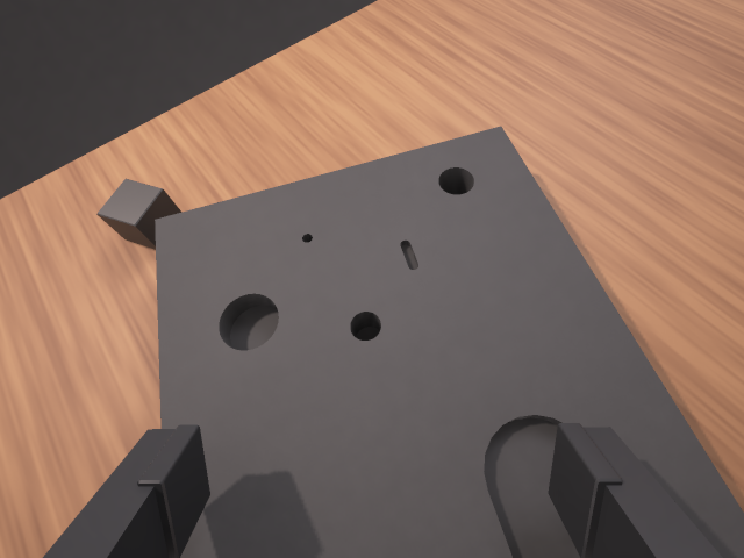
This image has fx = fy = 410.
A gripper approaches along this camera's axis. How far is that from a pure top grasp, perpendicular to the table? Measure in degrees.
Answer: about 28 deg
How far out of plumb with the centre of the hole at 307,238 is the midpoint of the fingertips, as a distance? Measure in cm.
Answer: about 10.0 cm
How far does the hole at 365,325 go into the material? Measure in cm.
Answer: about 1.7 cm
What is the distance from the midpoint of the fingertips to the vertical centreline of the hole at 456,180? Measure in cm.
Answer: about 12.9 cm
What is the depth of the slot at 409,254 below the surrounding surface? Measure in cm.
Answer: about 0.4 cm
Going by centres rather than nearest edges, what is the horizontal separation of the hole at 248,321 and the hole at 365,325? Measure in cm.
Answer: about 4.9 cm
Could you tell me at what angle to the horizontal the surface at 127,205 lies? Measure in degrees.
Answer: about 0 deg
